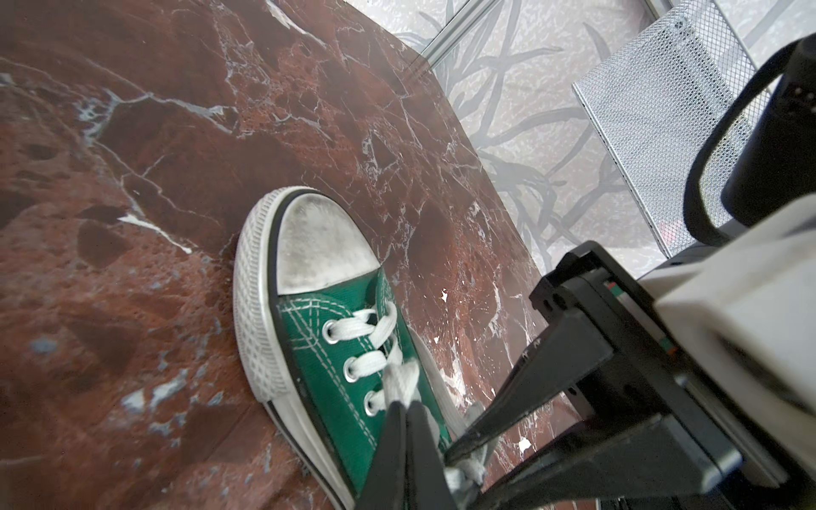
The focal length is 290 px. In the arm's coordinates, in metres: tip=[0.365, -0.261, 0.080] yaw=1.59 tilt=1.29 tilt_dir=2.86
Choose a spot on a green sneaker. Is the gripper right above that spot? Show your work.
Green sneaker: at (321, 332)
Where the gripper would land: (332, 437)
Offset right in the picture ≈ -0.018 m
Offset up in the picture ≈ 0.033 m
Picture right, in the arm's axes = (cos(yaw), sin(yaw)) = (cos(1.59), sin(1.59)) = (-0.019, 1.000)
Picture up, in the arm's axes = (-sin(yaw), cos(yaw)) = (-1.000, -0.019)
Move = offset right × picture right + offset up × picture up = -0.018 × (-0.019, 1.000) + 0.033 × (-1.000, -0.019) = (-0.033, -0.019) m
Target = tip + move = (0.365, -0.261) + (-0.033, -0.019) = (0.332, -0.280) m
Length of the move = √((-0.033)² + (-0.019)²) = 0.038 m
Lined up (within 0.02 m)? 0.038 ≥ 0.02, so no
